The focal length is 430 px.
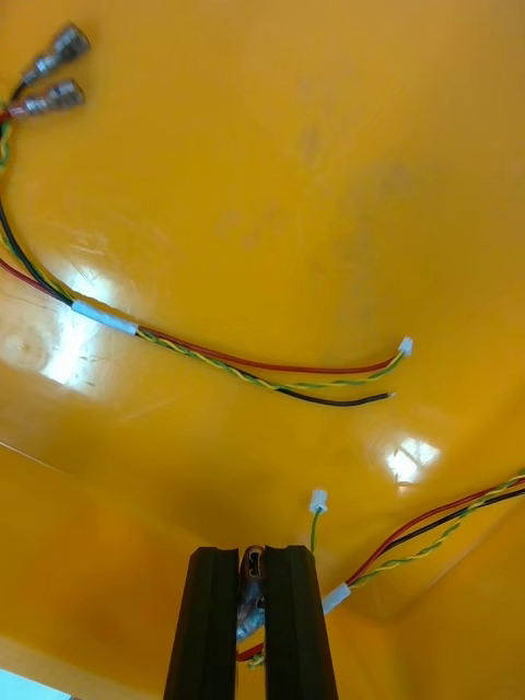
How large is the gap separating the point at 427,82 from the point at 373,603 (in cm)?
21.9

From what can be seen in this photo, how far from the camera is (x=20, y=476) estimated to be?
176mm

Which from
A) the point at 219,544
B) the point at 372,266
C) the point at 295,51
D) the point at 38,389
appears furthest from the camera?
the point at 219,544

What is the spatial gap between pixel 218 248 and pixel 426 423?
105mm

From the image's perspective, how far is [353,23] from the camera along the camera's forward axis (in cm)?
12.2

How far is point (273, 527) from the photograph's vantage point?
0.637 ft

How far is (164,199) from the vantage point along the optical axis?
14.2 cm

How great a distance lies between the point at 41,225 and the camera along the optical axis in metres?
0.147

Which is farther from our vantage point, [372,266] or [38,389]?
[38,389]

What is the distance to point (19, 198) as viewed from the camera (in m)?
0.144

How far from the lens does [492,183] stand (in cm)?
13.7

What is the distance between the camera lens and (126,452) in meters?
0.181

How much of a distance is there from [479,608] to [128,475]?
15.9 centimetres

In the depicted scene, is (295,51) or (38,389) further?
(38,389)

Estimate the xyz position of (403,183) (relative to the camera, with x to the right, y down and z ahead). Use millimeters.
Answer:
(48, -53, 138)

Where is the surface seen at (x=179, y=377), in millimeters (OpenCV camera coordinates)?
(-28, 11, 167)

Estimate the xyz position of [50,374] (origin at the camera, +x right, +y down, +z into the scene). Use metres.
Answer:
(-0.079, 0.010, 0.168)

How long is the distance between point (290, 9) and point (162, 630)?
20.8cm

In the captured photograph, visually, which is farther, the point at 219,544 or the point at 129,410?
the point at 219,544

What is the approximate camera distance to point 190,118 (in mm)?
133

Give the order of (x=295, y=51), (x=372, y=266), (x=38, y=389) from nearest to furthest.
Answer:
(x=295, y=51)
(x=372, y=266)
(x=38, y=389)

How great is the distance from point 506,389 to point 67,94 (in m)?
0.181
